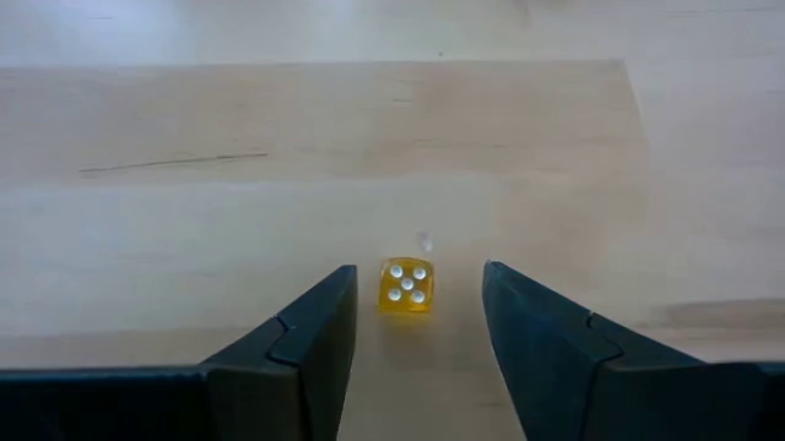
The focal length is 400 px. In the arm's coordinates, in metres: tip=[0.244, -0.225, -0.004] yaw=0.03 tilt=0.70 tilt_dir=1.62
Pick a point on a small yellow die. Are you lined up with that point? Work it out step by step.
Small yellow die: at (407, 271)
Where the gripper would land if lowered straight down: (429, 286)
Gap right in the image ~ -0.006 m
Gap up in the image ~ 0.004 m
Image right, in the arm's axes = (cos(yaw), sin(yaw)) = (cos(0.03), sin(0.03)) = (1.000, 0.030)
Image up, in the arm's axes = (-sin(yaw), cos(yaw)) = (-0.030, 1.000)
Move = gap right * image right + gap up * image up = -0.006 * (1.000, 0.030) + 0.004 * (-0.030, 1.000) = (-0.006, 0.004) m
Goal = tip + move = (0.244, -0.225) + (-0.006, 0.004) = (0.238, -0.221) m
Length of the move = sqrt((-0.006)**2 + 0.004**2) = 0.007 m
Lined up (within 0.02 m)? 0.007 < 0.02, so yes
